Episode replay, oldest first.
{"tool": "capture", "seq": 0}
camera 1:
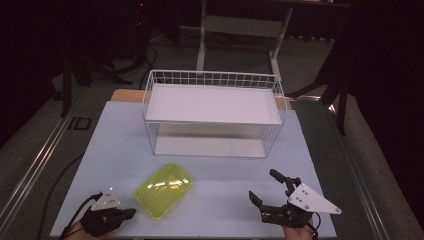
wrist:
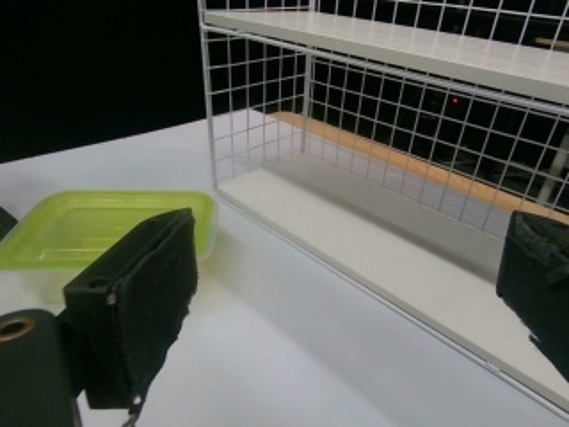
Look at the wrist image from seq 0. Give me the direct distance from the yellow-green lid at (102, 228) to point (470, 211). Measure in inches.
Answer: 15.2
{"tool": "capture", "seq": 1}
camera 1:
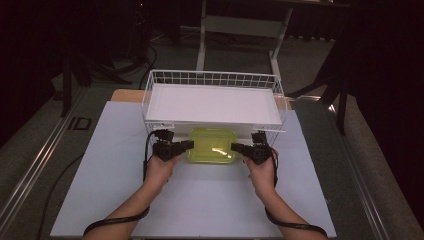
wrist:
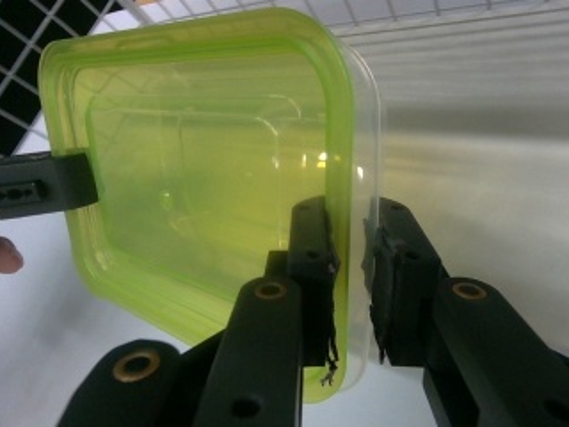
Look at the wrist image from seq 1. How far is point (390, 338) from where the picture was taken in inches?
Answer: 3.1
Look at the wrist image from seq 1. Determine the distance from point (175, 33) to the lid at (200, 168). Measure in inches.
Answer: 2.3
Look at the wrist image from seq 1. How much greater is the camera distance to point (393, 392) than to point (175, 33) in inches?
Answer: 1.2
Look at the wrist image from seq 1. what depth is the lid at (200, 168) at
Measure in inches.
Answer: 6.6
